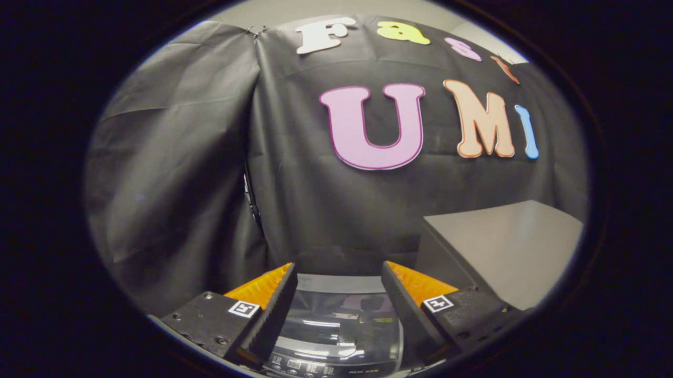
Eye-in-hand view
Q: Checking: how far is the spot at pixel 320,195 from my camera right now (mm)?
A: 506 mm
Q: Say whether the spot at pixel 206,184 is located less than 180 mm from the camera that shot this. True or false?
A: false
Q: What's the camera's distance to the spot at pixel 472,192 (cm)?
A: 41.4 cm
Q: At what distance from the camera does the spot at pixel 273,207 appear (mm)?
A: 529 mm
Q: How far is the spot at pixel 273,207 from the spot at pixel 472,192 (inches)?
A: 25.0 in
